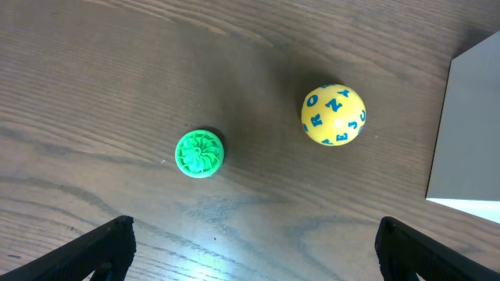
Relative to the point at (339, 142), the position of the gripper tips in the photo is lower.
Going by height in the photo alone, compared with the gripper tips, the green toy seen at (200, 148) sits higher.
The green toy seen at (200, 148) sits 7.2 inches from the gripper's fingertips.
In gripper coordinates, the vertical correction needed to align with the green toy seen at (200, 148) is 2.1 inches down.
